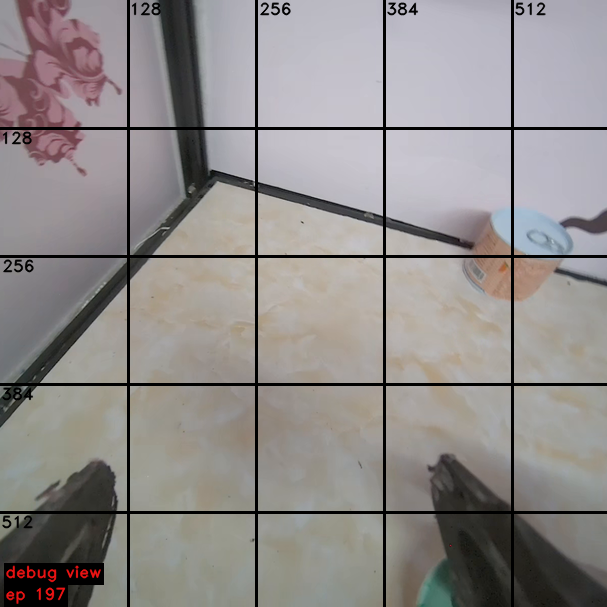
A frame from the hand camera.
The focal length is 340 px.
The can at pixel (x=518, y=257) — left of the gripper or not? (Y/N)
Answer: N
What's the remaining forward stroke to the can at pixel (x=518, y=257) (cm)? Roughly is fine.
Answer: 24 cm
